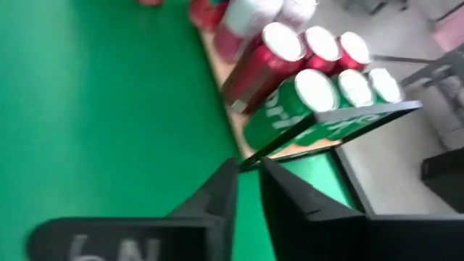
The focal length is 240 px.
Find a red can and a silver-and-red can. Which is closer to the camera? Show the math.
Red can: at (322, 54), depth ≈ 29.0 cm
Silver-and-red can: at (270, 62), depth ≈ 26.1 cm
Depths: 26.1 < 29.0
Closer to the camera: silver-and-red can
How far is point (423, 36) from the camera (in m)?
3.418
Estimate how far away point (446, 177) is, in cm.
180.3
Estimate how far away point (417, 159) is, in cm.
205.0
